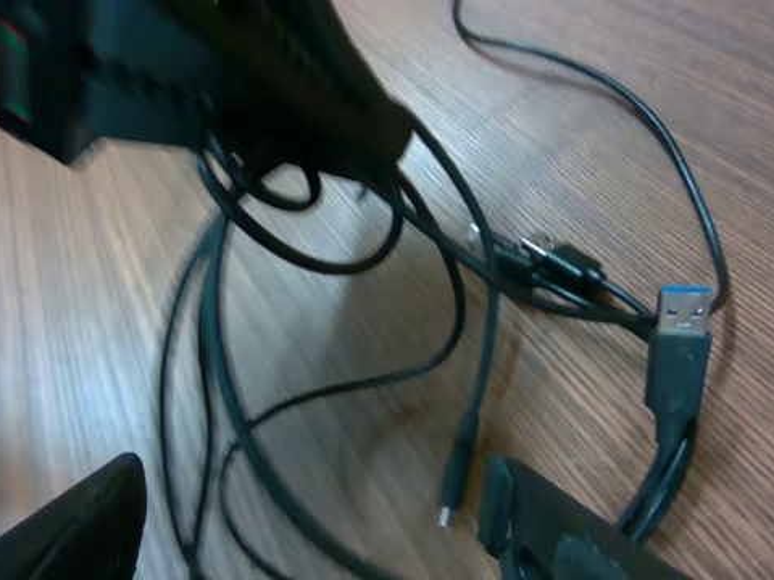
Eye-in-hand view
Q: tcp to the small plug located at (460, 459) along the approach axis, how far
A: The small plug located at (460, 459) is 78 millimeters ahead.
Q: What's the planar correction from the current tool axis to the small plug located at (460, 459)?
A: In the gripper's own frame, pointing the fingers straight at the small plug located at (460, 459) calls for a shift of 51 millimeters right and 67 millimeters down.
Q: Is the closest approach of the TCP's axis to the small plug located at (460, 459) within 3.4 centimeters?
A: No
